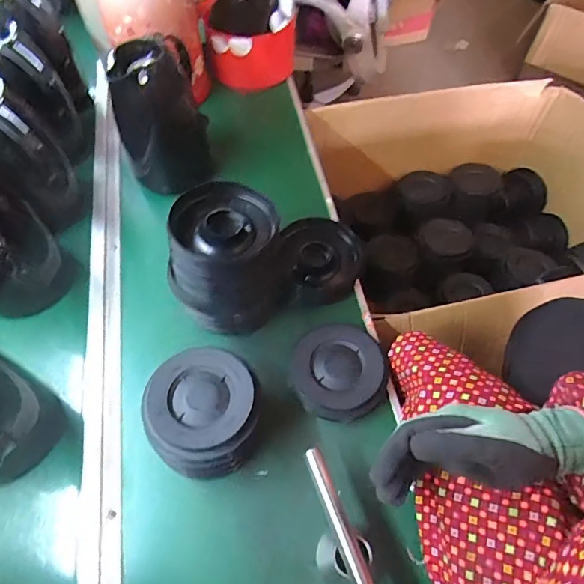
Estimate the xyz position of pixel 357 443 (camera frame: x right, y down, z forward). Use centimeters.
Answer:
(7.6, 17.6, 52.6)

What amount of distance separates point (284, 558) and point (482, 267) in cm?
75.4

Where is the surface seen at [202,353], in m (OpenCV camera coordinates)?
(-0.099, 0.068, 0.503)

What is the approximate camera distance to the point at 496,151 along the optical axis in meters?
1.076

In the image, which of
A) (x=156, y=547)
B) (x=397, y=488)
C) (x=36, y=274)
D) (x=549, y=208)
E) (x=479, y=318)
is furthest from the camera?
(x=549, y=208)

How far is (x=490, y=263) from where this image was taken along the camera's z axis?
1.000 meters

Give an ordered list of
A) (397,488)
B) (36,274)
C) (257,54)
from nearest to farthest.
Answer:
(397,488) → (36,274) → (257,54)

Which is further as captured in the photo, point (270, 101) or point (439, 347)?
point (270, 101)

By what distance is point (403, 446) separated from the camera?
39.4 cm

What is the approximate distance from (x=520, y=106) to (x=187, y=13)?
71.5 centimetres

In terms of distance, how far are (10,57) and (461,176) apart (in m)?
0.938

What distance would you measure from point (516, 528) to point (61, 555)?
0.489 m

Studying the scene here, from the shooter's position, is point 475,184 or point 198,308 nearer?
point 198,308

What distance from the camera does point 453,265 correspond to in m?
1.007

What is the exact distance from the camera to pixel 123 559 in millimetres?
469

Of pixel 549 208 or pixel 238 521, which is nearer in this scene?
pixel 238 521

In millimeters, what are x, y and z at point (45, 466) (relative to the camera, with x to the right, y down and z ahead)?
(-296, 210, 544)

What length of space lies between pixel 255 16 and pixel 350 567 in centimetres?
97.4

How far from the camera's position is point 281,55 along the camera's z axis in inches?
34.13

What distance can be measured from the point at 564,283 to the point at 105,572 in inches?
28.04

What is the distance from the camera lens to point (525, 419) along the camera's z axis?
38.0cm

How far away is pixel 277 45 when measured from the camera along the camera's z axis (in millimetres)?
848

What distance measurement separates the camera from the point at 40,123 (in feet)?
2.084
